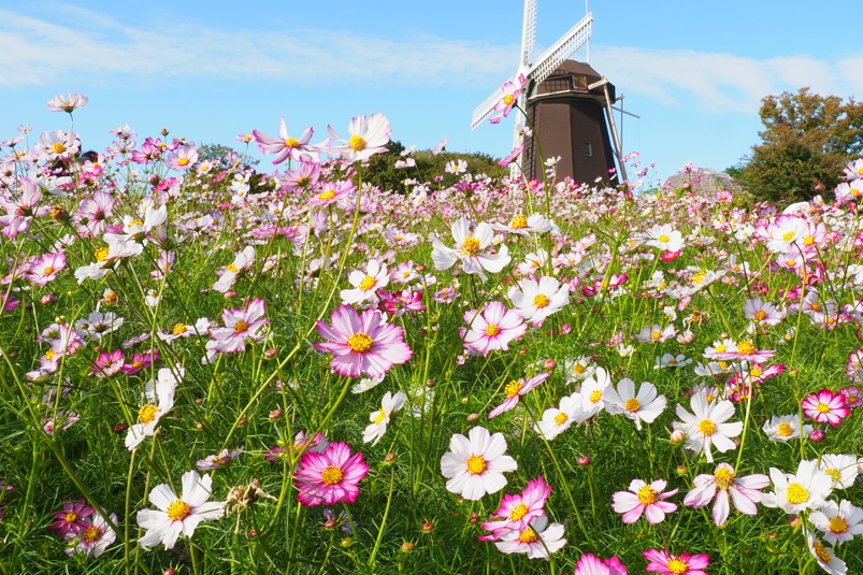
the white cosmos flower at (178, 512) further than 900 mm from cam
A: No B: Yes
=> A
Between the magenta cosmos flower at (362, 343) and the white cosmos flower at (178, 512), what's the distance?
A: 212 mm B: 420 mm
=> A
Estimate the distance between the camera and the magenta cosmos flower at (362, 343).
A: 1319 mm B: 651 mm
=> B
